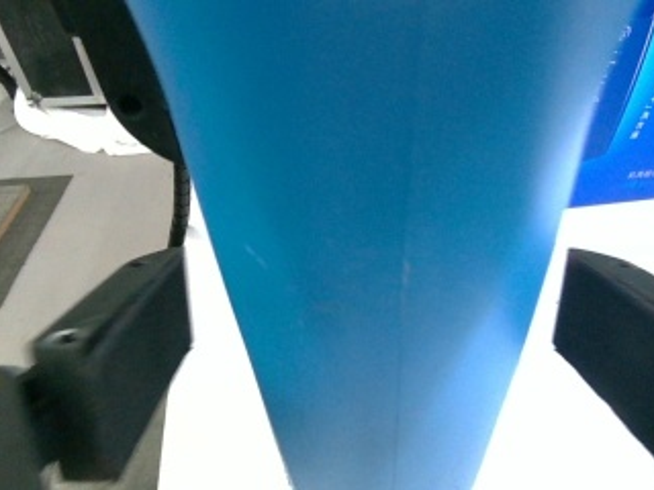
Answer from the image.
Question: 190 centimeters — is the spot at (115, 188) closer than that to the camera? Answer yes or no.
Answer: Yes

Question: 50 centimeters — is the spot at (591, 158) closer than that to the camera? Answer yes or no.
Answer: Yes

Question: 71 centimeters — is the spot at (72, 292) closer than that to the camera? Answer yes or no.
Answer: No

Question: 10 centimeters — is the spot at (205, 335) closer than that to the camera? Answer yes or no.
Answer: No

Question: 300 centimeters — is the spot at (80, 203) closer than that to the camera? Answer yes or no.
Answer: Yes

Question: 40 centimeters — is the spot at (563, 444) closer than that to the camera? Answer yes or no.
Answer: Yes

